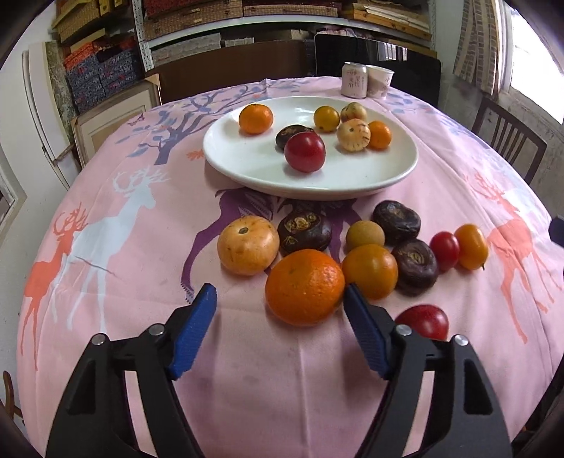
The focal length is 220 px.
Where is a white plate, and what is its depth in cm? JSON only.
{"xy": [253, 161], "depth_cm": 23.3}
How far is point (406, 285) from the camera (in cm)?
12.6
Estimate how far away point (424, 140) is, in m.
0.280
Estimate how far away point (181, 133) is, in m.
0.333
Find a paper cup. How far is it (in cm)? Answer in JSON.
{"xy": [379, 76], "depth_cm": 38.1}
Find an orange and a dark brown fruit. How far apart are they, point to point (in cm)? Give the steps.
Orange: at (304, 288), depth: about 10.7 cm
Dark brown fruit: at (418, 267), depth: about 12.5 cm
Offset across the image: about 8.2 cm
Depth offset = 12.5 - 10.7 = 1.8 cm
Total distance = sqrt(offset across the image^2 + depth offset^2) = sqrt(8.2^2 + 1.8^2) = 8.4 cm
